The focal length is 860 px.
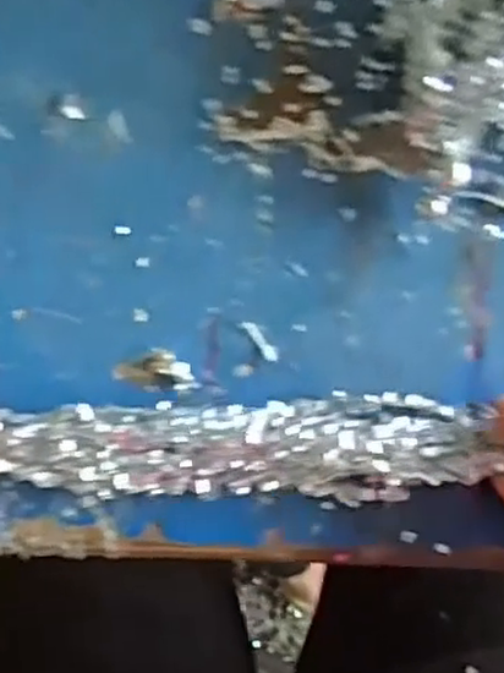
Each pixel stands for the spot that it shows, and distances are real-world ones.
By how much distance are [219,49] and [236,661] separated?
34.4cm

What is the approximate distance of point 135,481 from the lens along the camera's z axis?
0.29 meters

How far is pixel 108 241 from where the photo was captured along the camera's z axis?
0.32m

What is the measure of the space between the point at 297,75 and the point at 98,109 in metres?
0.07

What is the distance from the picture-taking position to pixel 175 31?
1.079 ft

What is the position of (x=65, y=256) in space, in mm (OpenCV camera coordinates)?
(-68, -27, 315)

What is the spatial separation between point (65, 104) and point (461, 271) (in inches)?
5.97

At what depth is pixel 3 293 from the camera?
0.31 metres

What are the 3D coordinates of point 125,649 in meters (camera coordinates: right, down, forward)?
(-0.078, 0.192, 0.499)

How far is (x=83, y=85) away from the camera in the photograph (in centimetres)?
32.3

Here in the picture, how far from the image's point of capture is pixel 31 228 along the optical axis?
0.32 meters

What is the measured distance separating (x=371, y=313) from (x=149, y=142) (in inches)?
3.88

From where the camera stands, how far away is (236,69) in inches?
12.91

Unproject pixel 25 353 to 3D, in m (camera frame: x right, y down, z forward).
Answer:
(-0.082, 0.006, 0.308)

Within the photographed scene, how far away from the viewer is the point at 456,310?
1.039 feet

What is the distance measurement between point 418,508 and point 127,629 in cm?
27.1

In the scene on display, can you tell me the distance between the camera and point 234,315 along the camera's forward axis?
31.2cm
